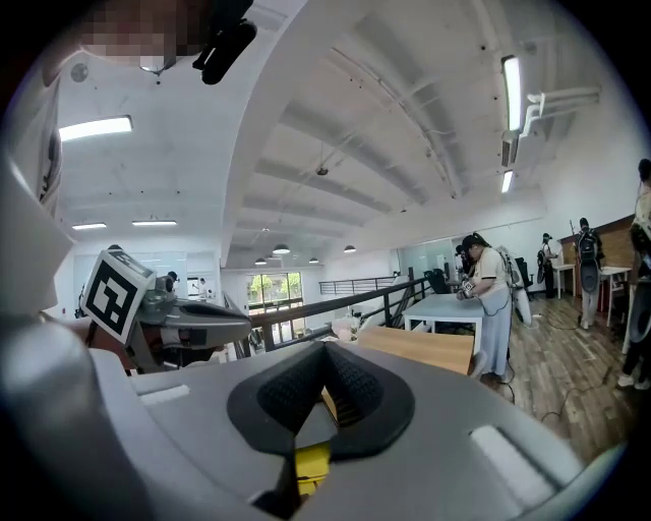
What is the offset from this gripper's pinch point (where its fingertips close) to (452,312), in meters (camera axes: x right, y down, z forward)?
(1.241, 0.440, 1.116)

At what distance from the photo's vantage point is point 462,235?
13.906 ft

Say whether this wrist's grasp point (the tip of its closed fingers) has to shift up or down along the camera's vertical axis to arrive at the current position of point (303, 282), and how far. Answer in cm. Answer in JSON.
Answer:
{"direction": "down", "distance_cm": 82.9}

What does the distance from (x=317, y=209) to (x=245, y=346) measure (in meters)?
4.989

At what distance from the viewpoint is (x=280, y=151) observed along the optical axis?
2527mm

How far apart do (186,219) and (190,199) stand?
109.1 cm

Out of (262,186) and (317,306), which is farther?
(262,186)

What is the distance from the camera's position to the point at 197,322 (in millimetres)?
131

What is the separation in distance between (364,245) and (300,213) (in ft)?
10.466

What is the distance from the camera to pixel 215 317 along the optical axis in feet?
0.505

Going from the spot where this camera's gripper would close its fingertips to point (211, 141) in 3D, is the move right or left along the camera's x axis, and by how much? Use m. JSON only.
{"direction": "left", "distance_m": 1.981}

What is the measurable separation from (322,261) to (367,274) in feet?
7.041

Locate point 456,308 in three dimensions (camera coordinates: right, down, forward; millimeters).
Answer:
(1364, 485, 1297)

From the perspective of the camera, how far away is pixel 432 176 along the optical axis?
11.130ft

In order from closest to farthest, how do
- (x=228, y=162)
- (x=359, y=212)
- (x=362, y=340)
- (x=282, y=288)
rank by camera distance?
(x=362, y=340)
(x=228, y=162)
(x=359, y=212)
(x=282, y=288)

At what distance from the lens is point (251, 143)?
0.845 metres

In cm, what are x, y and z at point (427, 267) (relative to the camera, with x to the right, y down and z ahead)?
(410.3, 18.5, 556.7)

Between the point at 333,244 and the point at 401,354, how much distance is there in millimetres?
6647

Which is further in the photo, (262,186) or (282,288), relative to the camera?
(282,288)

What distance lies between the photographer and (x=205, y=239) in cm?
429.9

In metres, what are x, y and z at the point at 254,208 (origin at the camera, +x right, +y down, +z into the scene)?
(-2.055, -1.575, 4.097)

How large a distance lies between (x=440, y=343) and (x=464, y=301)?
121.1 cm

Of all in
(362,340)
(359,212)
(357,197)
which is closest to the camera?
(362,340)

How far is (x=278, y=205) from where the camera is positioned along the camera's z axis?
4495 mm

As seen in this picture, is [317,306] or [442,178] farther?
[442,178]

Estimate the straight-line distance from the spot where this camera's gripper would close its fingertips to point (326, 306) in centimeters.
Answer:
112.7

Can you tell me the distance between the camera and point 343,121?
1.954 meters
